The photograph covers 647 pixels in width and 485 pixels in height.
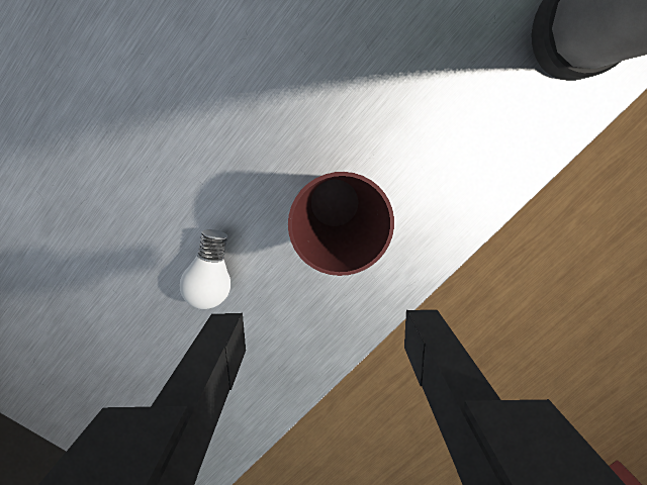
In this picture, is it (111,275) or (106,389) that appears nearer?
(111,275)

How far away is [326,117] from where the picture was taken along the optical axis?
1.088 ft

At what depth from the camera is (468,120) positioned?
334 millimetres

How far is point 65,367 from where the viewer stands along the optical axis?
403mm

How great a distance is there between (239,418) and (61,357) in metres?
0.224

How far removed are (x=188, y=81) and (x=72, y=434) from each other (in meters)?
0.456

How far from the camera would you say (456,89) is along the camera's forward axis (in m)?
0.326

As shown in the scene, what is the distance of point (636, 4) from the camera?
217 mm

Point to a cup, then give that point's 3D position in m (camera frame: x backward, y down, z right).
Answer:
[341, 223], at (-0.356, -0.020, 0.019)

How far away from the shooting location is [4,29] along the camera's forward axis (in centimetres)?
30.8

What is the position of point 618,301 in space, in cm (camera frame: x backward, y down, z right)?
(-121.0, 21.2, 105.7)

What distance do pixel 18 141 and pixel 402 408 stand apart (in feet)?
4.544

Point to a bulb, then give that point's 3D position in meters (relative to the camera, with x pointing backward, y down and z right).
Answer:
(207,273), at (-0.329, 0.030, -0.113)

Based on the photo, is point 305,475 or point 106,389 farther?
point 305,475

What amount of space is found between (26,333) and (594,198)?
4.760ft

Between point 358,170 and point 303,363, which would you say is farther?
point 303,363

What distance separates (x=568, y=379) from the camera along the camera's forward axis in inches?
51.02

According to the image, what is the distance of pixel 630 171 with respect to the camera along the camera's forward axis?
1086 millimetres

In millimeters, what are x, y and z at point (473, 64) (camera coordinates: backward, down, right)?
(-320, -170, 143)
